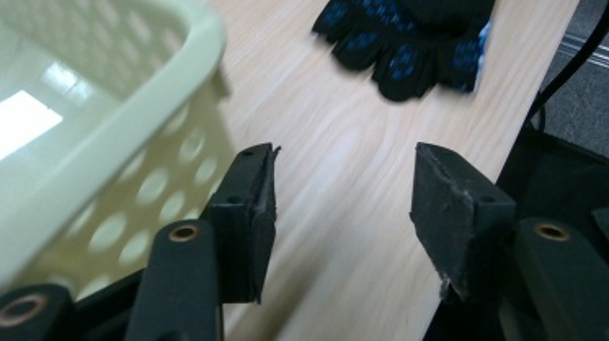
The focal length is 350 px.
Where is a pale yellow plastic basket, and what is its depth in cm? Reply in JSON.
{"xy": [98, 46], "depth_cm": 13.5}
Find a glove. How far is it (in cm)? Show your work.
Location: (404, 18)
Edges: (314, 25), (488, 25)
Apparent size = 488 - 314 = 174 px
Actual size ≈ 9.1 cm
Depth = focal length * actual size / apparent size = 350 * 9.1 / 174 = 18.3 cm
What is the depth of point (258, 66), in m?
0.188
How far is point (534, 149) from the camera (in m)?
0.291
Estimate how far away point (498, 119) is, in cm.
16.4
